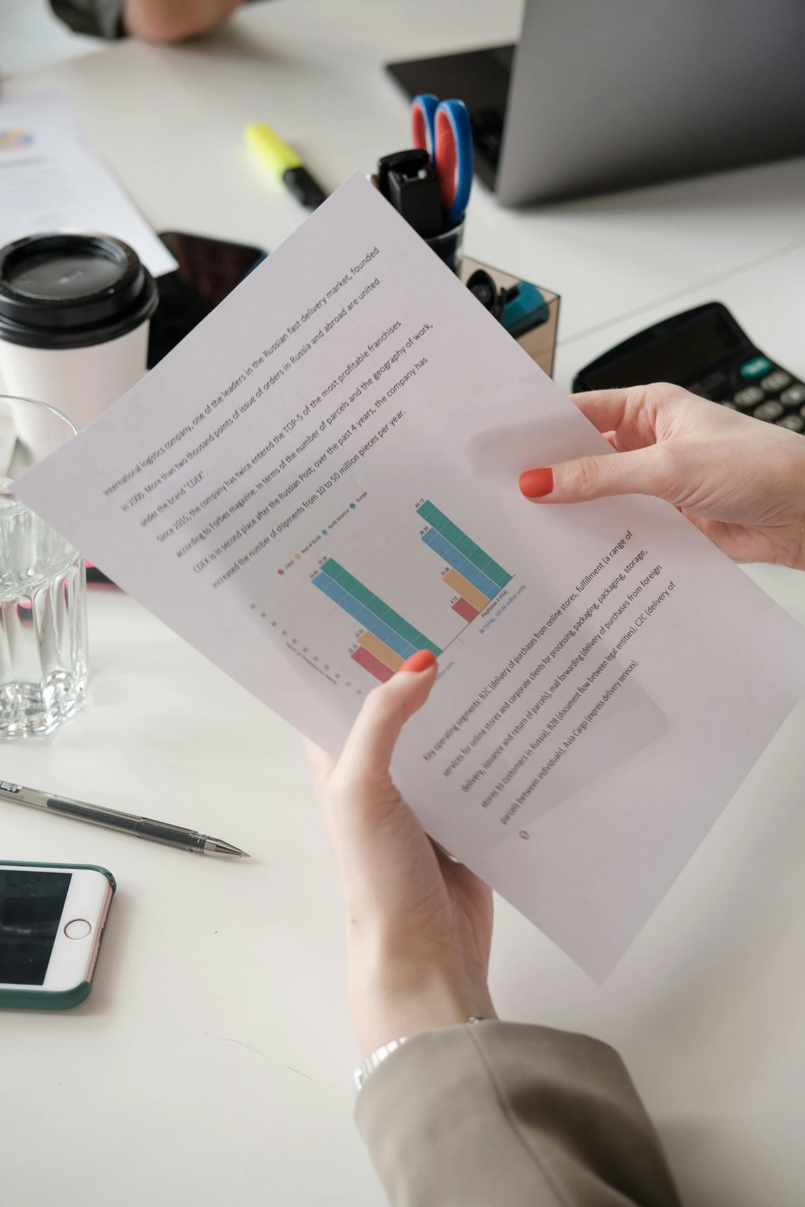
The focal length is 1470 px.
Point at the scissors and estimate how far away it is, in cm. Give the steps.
Position in the image: (446, 149)
Edges: (431, 92), (460, 220)
Span in the image = √((460 - 431)² + (220 - 92)²) = 131 px
Physical span ≈ 7.3 cm
Depth = focal length × physical span / span in the image = 1470 × 7.3 / 131 = 81.9 cm
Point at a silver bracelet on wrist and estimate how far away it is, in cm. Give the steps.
Position in the image: (382, 1055)
Edges: (353, 1074), (478, 1014)
Span in the image = √((478 - 353)² + (1074 - 1014)²) = 139 px
Physical span ≈ 5.9 cm
Depth = focal length × physical span / span in the image = 1470 × 5.9 / 139 = 62.4 cm
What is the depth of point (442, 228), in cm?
82.4
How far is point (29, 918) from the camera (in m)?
0.67
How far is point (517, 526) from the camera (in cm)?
69.5
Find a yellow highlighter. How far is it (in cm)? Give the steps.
Position in the image: (284, 164)
Edges: (249, 126), (320, 204)
Span in the image = √((320 - 249)² + (204 - 126)²) = 105 px
Physical span ≈ 8.3 cm
Depth = focal length × physical span / span in the image = 1470 × 8.3 / 105 = 116.2 cm
